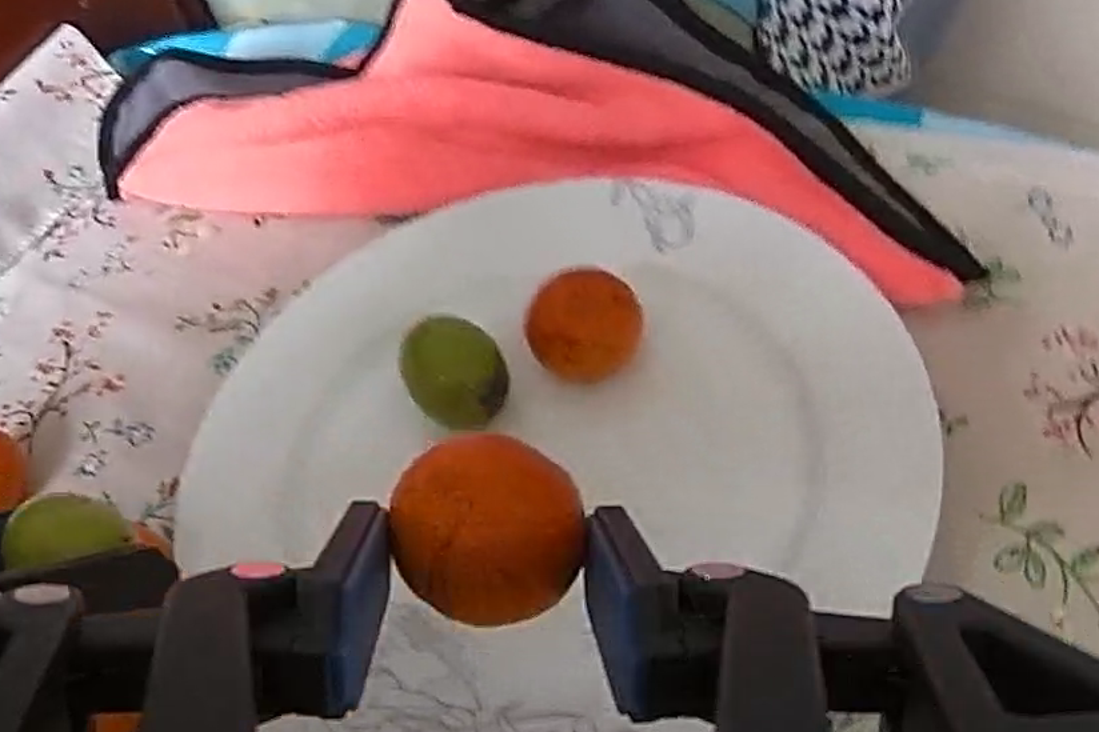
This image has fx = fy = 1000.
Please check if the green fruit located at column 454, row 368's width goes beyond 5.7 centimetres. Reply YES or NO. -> NO
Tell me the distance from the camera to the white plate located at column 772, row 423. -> 25.1 centimetres
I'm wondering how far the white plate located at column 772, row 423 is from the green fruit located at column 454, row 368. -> 8.6 centimetres
